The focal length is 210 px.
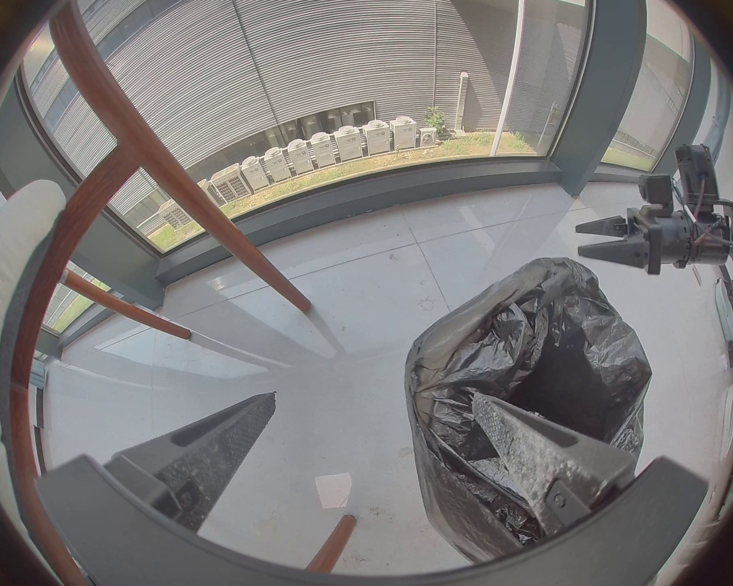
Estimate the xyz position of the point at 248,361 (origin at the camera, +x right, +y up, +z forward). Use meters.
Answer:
(-0.251, -0.144, 0.398)

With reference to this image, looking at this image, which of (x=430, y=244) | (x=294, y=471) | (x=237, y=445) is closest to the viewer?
(x=237, y=445)

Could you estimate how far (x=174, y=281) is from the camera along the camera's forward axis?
20.66 inches

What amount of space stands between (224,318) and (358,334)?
335 millimetres

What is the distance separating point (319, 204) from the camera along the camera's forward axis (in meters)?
0.504

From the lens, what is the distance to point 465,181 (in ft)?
1.702

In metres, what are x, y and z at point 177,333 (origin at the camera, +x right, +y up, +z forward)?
(-0.463, -0.098, 0.400)

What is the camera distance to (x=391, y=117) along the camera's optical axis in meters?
0.419

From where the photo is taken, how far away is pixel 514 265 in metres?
0.429

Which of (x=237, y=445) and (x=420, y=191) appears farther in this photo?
(x=420, y=191)

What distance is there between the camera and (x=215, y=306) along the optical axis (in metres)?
0.468

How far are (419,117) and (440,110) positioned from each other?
6.1cm

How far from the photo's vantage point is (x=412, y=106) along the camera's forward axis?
400 mm

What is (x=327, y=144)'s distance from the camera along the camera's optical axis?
446mm

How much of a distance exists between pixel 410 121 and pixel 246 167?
16.66 inches

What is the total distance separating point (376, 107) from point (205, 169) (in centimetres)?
43.8

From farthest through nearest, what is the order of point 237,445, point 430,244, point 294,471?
point 430,244 → point 294,471 → point 237,445

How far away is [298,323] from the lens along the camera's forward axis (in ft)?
1.393

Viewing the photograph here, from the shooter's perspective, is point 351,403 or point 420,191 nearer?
point 351,403

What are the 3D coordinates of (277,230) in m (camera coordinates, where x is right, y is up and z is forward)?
(-0.230, 0.163, 0.508)

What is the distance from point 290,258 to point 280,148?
0.272 m

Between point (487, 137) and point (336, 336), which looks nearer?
point (336, 336)
